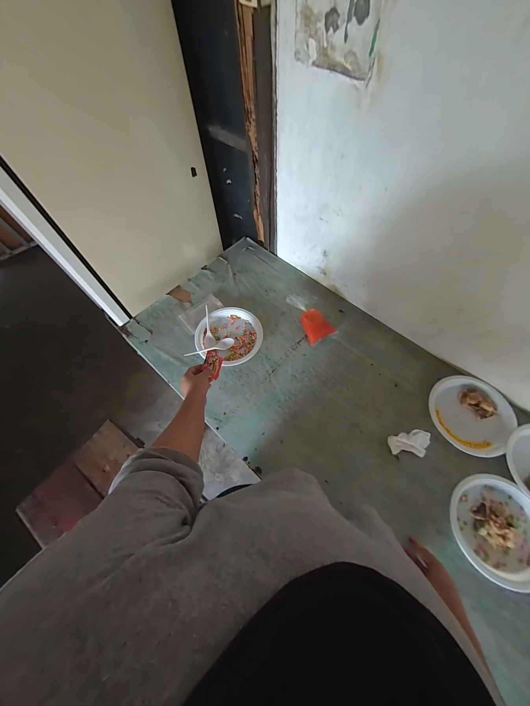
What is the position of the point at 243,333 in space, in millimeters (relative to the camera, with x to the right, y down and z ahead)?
(-69, -63, 834)

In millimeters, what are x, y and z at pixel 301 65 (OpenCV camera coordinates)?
(71, -555, 498)

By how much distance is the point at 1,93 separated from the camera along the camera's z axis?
51.9 centimetres

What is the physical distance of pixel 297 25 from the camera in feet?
1.516

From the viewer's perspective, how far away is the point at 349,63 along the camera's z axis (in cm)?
44.2

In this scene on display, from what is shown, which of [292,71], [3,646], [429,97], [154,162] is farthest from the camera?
[154,162]

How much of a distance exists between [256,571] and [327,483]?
48.3 cm

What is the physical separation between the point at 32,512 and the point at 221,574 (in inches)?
39.82

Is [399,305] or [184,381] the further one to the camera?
[399,305]

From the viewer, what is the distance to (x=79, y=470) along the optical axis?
0.891m

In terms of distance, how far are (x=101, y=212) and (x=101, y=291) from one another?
0.236 m

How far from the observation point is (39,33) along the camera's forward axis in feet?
1.812

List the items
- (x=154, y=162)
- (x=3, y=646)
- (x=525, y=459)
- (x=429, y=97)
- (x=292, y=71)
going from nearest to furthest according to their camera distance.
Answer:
(x=3, y=646) → (x=429, y=97) → (x=292, y=71) → (x=525, y=459) → (x=154, y=162)

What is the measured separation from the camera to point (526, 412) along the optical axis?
690 mm

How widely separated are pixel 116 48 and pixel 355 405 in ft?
3.721

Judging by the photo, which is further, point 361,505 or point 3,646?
point 361,505

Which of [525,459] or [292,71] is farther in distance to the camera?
[525,459]

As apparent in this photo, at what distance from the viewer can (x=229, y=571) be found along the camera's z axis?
7.74 inches

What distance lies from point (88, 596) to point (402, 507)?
0.645 meters

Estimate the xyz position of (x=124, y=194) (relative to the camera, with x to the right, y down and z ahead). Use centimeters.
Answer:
(-44.8, -50.6, 82.5)

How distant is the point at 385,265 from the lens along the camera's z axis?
0.686m

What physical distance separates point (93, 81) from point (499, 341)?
1199 mm

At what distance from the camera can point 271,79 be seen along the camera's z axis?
56.0 cm
